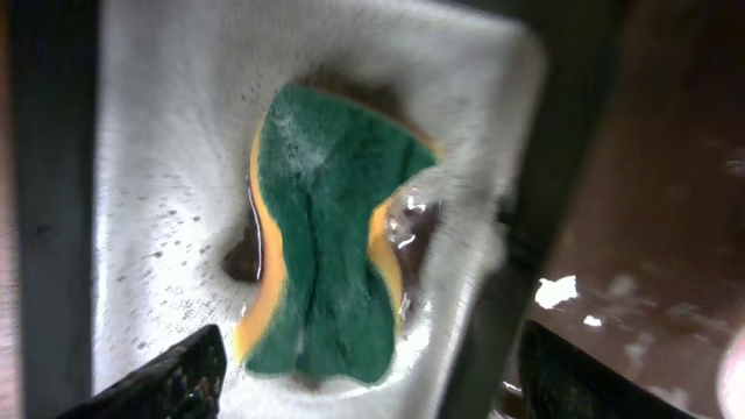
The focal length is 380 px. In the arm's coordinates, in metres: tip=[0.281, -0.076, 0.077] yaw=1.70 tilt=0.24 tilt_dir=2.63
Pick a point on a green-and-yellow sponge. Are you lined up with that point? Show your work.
Green-and-yellow sponge: pixel (326, 233)
Spot straight below the gripper: (351, 263)
Offset right in the picture: about -0.009 m
Offset up in the picture: about 0.013 m
Picture right, in the arm's axes = (cos(yaw), sin(yaw)) = (cos(1.70), sin(1.70)) = (-0.129, 0.992)
Picture up, in the arm's axes = (-sin(yaw), cos(yaw)) = (-0.992, -0.129)
Move = offset right * picture right + offset up * picture up = -0.009 * (-0.129, 0.992) + 0.013 * (-0.992, -0.129) = (-0.012, -0.011) m
Goal = tip + move = (0.281, -0.076) + (-0.012, -0.011) = (0.269, -0.087) m
Distance to move = sqrt((-0.012)^2 + (-0.011)^2) = 0.016 m
Lined up (within 0.02 m)? 0.016 < 0.02, so yes
